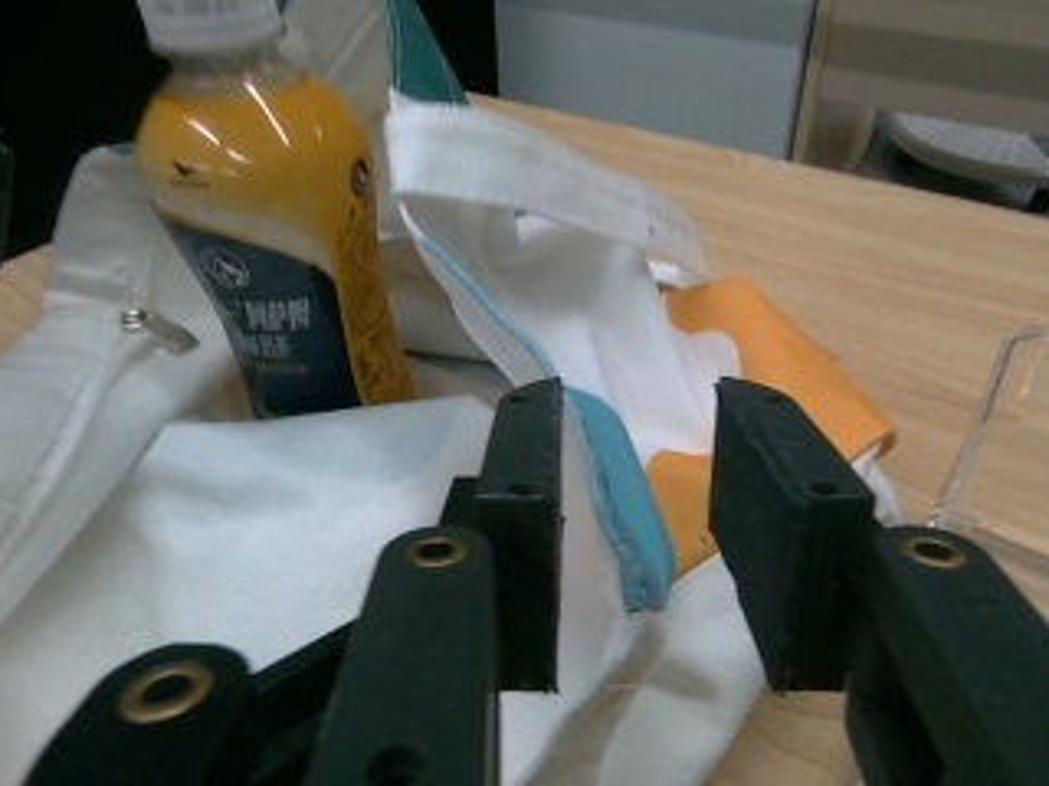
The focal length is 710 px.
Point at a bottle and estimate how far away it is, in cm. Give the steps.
Location: (270, 211)
Endpoints: (163, 221), (372, 181)
Size in pixels = √((372 − 163)² + (221 − 181)²) = 213 px
True size ≈ 5.4 cm
Distance from the camera = focal length × true size / size in pixels = 710 × 5.4 / 213 = 18.0 cm
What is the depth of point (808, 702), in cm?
19.3
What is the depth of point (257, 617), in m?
0.187
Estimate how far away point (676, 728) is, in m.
0.160
